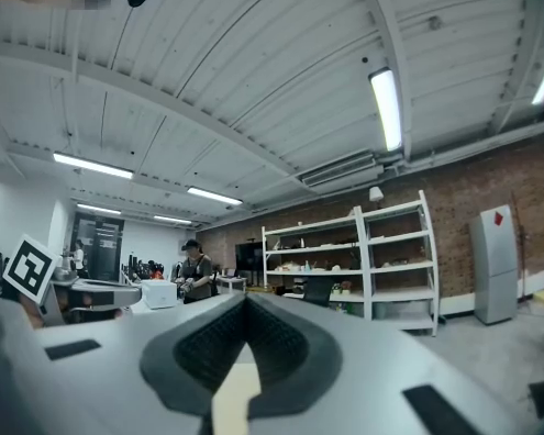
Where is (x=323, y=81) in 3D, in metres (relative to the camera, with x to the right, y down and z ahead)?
(0.540, -1.295, 1.312)

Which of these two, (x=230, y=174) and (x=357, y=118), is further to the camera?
(x=230, y=174)

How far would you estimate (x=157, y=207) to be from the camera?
14.038 feet

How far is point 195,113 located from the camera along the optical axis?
143.8cm

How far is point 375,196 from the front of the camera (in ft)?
7.644

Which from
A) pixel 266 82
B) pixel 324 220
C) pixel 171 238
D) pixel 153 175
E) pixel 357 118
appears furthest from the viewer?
pixel 171 238

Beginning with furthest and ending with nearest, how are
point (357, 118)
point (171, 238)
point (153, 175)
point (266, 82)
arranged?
point (171, 238) > point (153, 175) > point (357, 118) > point (266, 82)

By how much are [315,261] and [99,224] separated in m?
6.779

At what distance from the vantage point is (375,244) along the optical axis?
2.726 m

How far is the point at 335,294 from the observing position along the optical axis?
264.4cm

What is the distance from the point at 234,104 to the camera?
151.2 centimetres

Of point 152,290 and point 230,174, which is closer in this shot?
point 152,290

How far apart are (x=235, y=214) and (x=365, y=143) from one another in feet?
13.005

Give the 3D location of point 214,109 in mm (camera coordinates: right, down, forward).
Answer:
(-596, -1186, 1525)

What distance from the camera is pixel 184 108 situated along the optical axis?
1.337 m

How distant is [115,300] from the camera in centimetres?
15.9

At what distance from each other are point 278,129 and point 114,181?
3512 mm

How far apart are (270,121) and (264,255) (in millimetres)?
2562

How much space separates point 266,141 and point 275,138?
126 mm

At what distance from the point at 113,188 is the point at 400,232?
19.526 feet

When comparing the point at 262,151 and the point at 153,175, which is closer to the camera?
the point at 262,151

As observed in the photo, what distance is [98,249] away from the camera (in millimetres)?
3797

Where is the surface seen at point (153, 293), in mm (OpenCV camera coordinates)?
(-1154, 785, 1321)
